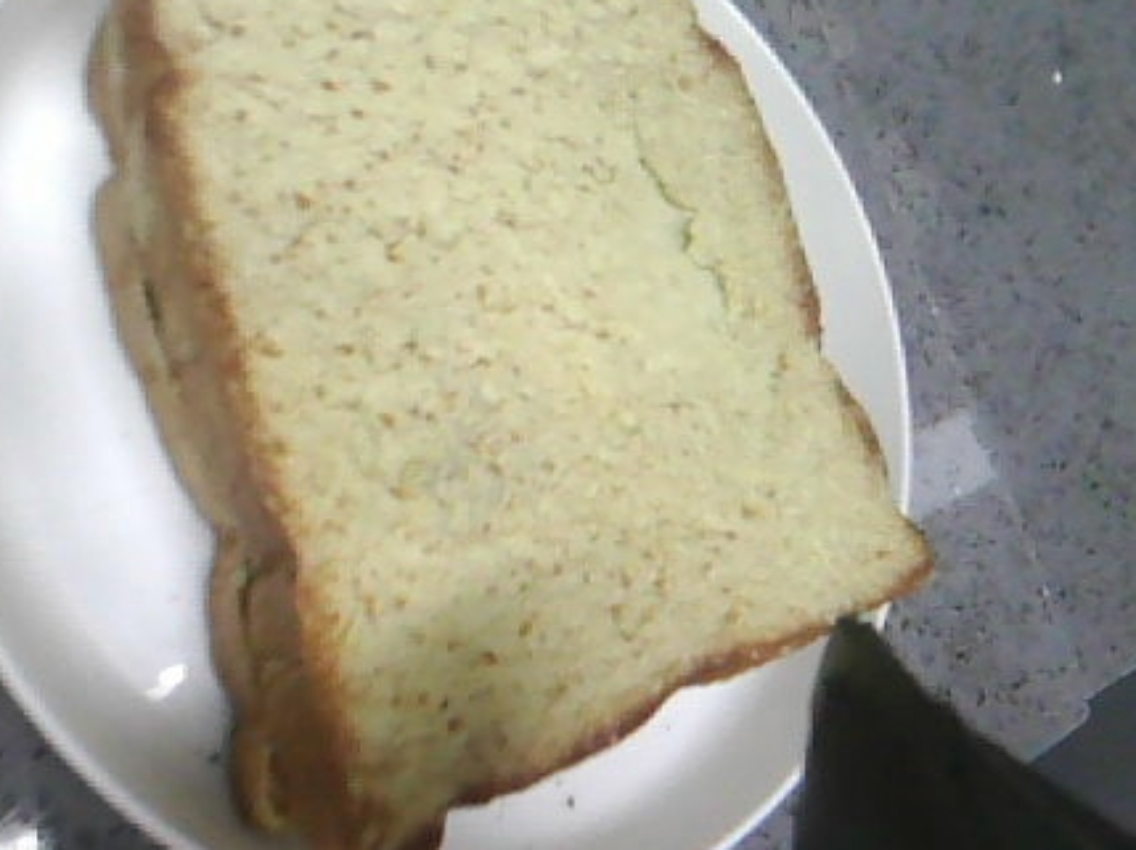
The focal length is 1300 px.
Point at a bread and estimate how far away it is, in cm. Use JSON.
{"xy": [459, 274], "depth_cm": 18.2}
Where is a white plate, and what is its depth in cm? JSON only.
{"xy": [70, 544], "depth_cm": 18.3}
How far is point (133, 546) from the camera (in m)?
0.190
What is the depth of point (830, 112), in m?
0.286
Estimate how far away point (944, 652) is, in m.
0.270
